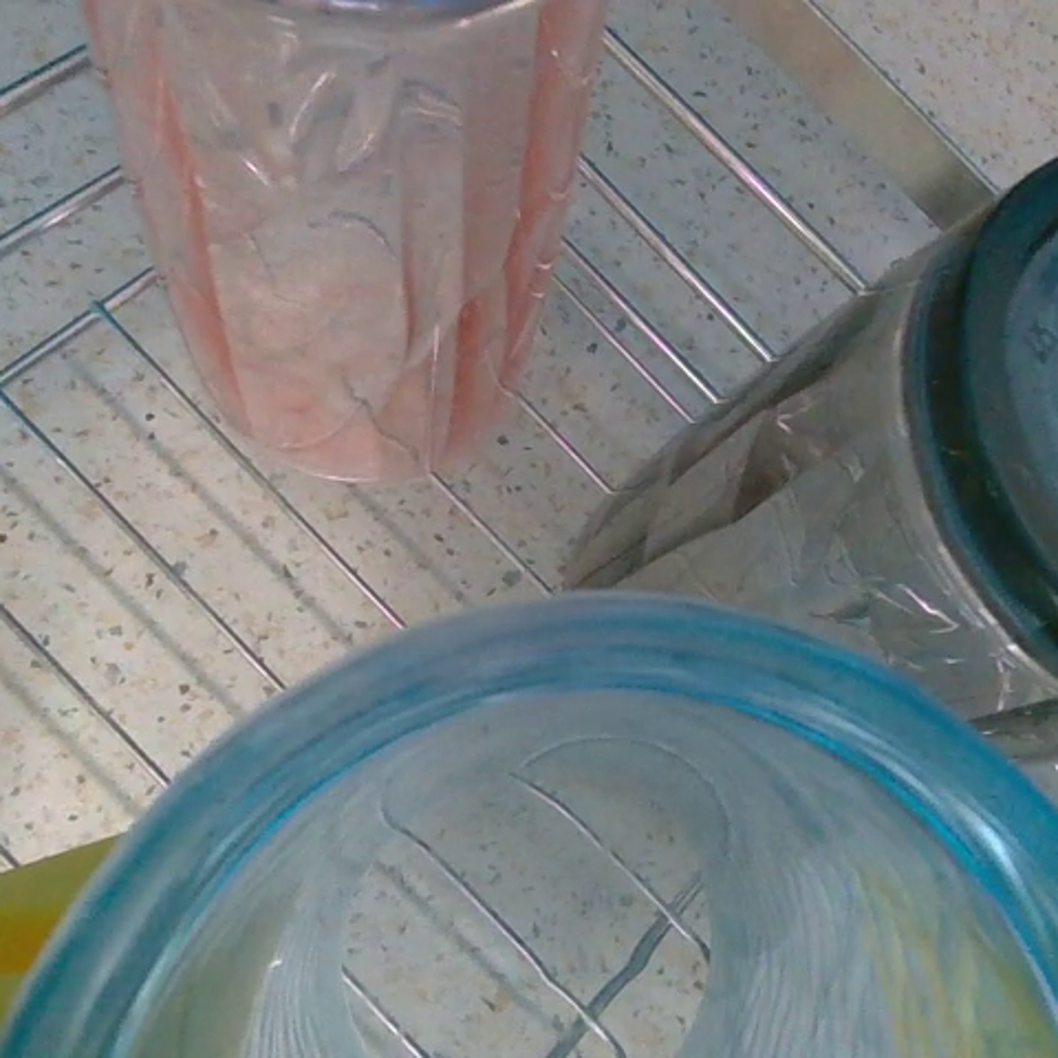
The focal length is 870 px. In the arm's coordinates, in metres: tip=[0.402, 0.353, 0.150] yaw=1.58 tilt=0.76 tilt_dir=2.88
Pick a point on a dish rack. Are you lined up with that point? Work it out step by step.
Dish rack: at (54, 468)
Going straight down, the gripper lands at: (444, 808)
Error right in the picture ≈ -0.100 m
Error up in the picture ≈ 0.082 m
Picture right, in the arm's axes = (cos(yaw), sin(yaw)) = (cos(1.58), sin(1.58)) = (-0.009, 1.000)
Picture up, in the arm's axes = (-sin(yaw), cos(yaw)) = (-1.000, -0.009)
Move = error right × picture right + error up × picture up = -0.100 × (-0.009, 1.000) + 0.082 × (-1.000, -0.009) = (-0.081, -0.101) m
New position = tip + move = (0.402, 0.353) + (-0.081, -0.101) = (0.321, 0.252) m
Length of the move = √((-0.081)² + (-0.101)²) = 0.129 m
Lined up (within 0.02 m)? 0.129 ≥ 0.02, so no
